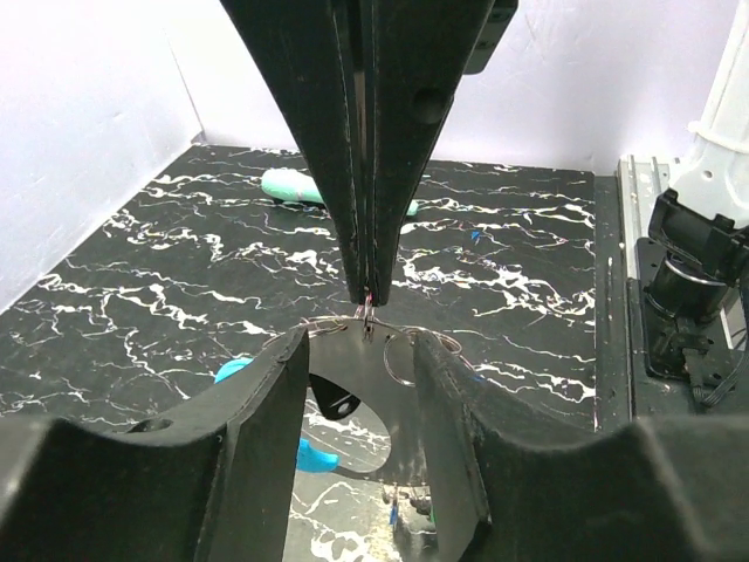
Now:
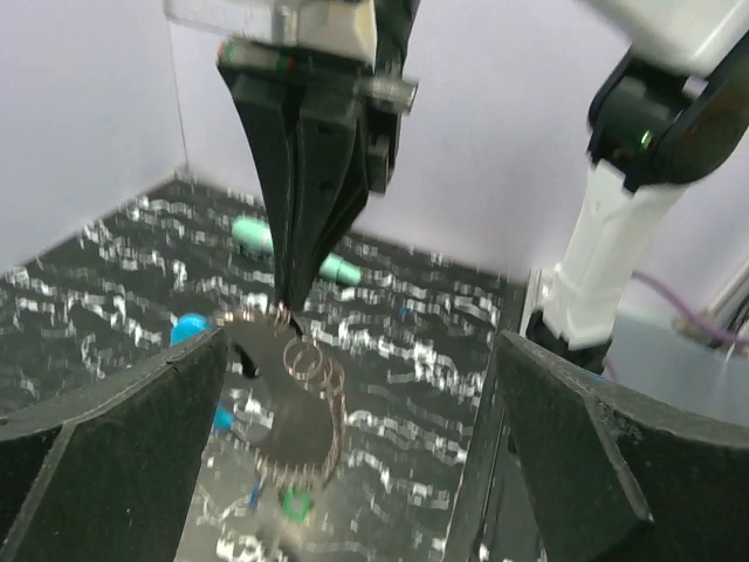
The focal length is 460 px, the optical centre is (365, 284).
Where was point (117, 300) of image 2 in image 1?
[154, 286]
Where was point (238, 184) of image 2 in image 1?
[261, 141]
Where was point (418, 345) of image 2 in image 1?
[503, 273]
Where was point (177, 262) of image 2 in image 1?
[210, 236]
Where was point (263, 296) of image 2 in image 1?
[311, 252]
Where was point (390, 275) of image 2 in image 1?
[451, 202]
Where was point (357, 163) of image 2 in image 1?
moved
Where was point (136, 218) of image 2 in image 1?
[159, 194]
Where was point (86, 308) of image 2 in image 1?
[122, 298]
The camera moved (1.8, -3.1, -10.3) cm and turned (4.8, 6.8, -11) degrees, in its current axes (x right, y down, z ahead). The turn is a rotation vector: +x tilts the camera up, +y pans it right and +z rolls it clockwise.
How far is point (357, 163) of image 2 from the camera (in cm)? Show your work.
In image 1: it moved, so can't triangulate
Depth by eye ≈ 21.9 cm
